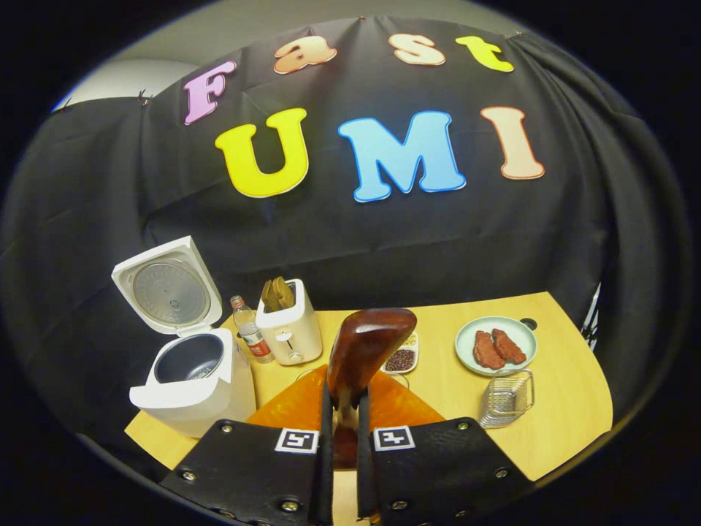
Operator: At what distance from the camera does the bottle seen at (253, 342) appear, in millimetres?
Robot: 508mm.
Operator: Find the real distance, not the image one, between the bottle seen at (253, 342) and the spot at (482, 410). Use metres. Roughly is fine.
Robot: 0.52m.
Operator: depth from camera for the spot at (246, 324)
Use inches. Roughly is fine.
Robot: 19in.
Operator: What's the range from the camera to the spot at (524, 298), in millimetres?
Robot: 557mm.
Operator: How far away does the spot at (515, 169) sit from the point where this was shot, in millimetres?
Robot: 541mm.
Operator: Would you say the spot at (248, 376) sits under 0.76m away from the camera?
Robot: Yes.
